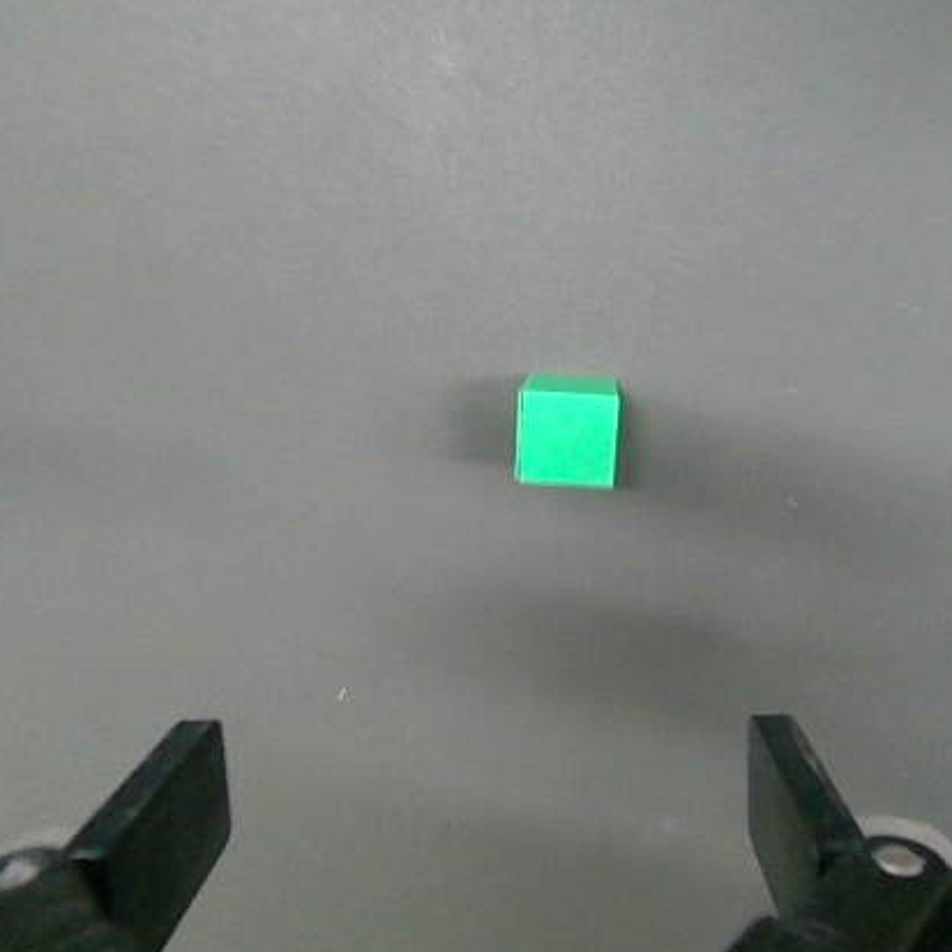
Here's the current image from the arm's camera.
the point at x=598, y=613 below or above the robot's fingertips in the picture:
above
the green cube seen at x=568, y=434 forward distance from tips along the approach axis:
16.8 cm
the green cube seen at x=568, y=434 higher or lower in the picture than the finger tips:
higher
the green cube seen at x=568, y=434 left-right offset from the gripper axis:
1.8 cm right
